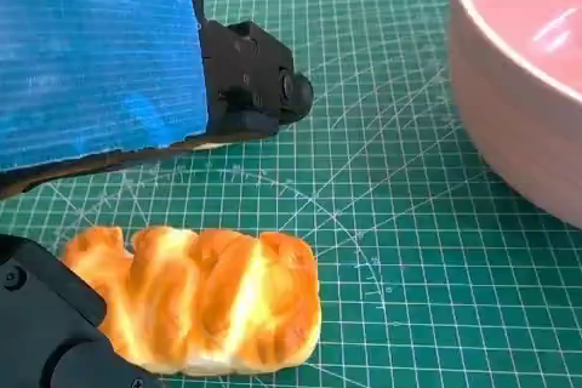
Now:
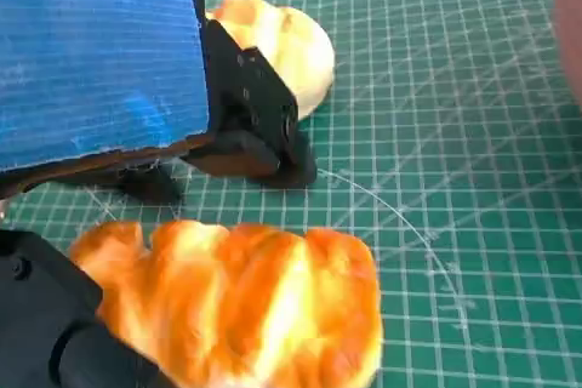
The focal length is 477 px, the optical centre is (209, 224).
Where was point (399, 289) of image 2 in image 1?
[334, 279]
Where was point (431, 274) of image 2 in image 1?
[358, 266]
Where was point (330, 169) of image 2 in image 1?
[277, 179]
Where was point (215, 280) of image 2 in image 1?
[189, 275]
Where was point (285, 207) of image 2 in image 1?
[240, 212]
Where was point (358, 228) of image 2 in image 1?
[300, 230]
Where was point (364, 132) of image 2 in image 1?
[305, 147]
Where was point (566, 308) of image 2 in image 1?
[459, 290]
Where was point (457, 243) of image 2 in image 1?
[378, 241]
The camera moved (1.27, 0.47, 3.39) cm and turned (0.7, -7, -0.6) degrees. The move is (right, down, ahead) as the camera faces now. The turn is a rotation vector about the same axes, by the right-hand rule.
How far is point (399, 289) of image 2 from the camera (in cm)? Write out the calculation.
Match in image 1: (334, 279)
Lens distortion: small
Corrected for the turn = (334, 279) rotated by (-0.7, 7, 0.6) degrees = (398, 289)
Parallax in x = 398 - 399 = -1 px, too small to triangulate
Depth ≈ 17.9 cm
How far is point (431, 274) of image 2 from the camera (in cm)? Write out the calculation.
Match in image 1: (358, 266)
Lens distortion: small
Corrected for the turn = (358, 266) rotated by (-0.7, 7, 0.6) degrees = (425, 276)
Parallax in x = 425 - 431 = -6 px, too small to triangulate
Depth ≈ 17.9 cm
